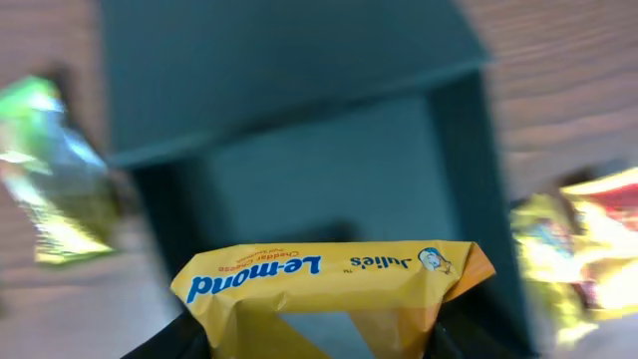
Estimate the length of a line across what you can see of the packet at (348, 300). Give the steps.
True size ≈ 5.6 cm
Edges: (186, 304), (453, 299)
Size in pixels = √((453 - 186)² + (304 - 299)²) = 267 px
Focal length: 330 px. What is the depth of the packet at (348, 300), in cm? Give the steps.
Depth = focal length · true size / size in pixels = 330 · 5.6 / 267 = 6.9 cm
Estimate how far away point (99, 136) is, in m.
0.226
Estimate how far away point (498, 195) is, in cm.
18.7
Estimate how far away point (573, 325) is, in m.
0.239
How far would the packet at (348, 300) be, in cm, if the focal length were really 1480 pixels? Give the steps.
Depth = focal length · true size / size in pixels = 1480 · 5.6 / 267 = 31.0 cm
